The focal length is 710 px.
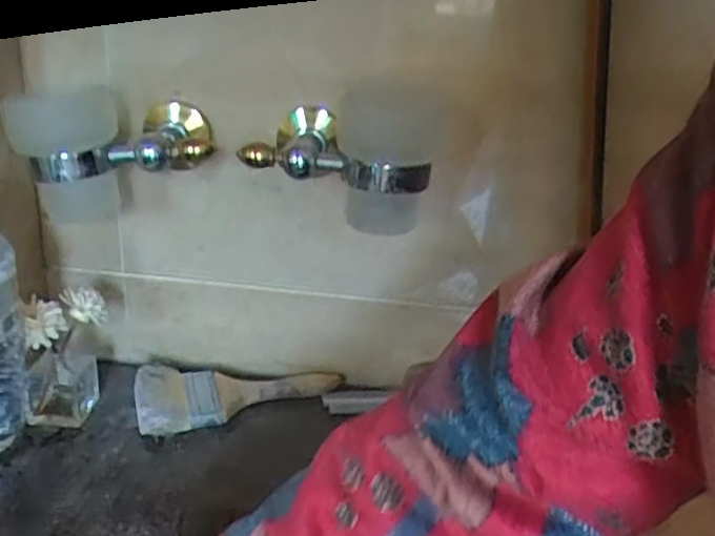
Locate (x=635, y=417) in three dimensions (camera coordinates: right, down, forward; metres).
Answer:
(0.102, 0.055, 0.261)

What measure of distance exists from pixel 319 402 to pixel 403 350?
0.313 ft

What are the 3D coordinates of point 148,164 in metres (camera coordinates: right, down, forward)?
(-0.165, -0.082, 0.565)

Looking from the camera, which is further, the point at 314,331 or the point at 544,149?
the point at 314,331

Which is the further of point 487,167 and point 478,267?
point 478,267

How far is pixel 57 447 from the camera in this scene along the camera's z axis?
1.972ft

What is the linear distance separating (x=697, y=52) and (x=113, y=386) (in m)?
0.60

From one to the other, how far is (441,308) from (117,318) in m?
0.32

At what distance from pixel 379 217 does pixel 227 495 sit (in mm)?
251

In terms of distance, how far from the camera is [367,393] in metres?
0.69

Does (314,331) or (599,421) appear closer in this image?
(599,421)

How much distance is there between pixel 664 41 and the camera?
1.832 feet

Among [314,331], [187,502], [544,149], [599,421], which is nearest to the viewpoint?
[599,421]

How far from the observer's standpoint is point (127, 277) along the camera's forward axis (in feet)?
2.27

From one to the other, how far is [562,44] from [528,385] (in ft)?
1.25

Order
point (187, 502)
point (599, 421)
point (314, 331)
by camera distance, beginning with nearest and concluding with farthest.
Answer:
point (599, 421) < point (187, 502) < point (314, 331)

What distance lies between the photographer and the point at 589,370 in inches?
10.90

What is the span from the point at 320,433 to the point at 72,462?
0.687 ft

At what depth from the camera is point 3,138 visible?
0.59m

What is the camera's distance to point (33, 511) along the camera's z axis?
1.752 ft

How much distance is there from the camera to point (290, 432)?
64.4cm

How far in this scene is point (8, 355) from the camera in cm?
58.2

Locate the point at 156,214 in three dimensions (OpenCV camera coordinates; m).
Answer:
(-0.175, -0.046, 0.618)
